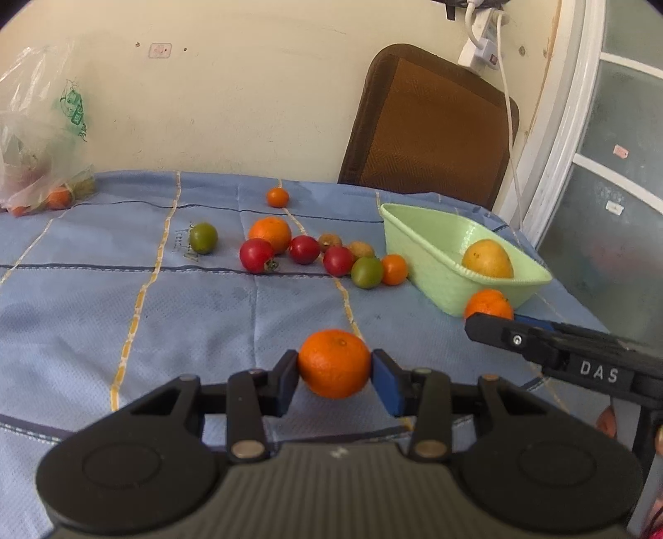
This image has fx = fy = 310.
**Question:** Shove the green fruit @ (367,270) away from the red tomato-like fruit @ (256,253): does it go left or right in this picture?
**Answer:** right

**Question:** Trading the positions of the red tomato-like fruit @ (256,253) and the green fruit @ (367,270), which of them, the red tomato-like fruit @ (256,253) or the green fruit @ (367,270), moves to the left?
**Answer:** the green fruit

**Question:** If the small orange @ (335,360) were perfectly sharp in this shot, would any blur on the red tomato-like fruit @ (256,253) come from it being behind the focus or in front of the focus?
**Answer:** behind the focus

